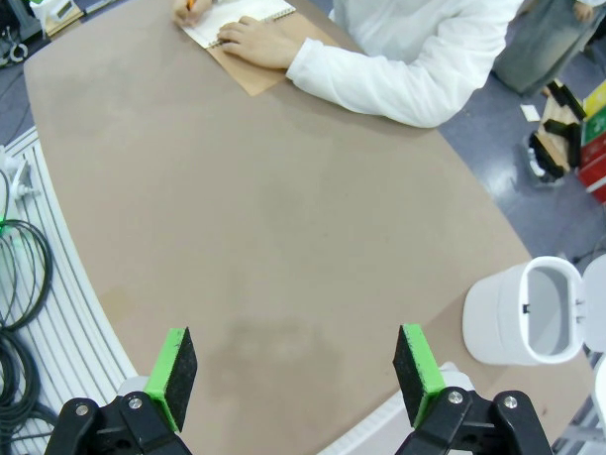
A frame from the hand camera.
**Okay, pixel [587, 200] versus pixel [212, 75]: which one's closer to the camera?**
Pixel [212, 75]

**Where along the depth axis is pixel [295, 53], counting from the camera?**
53.8 centimetres

**What is the distance between the camera and pixel [141, 35]?**
58.8 centimetres

**Tell me the distance between pixel [141, 35] and pixel [295, 53].**
32.4 centimetres

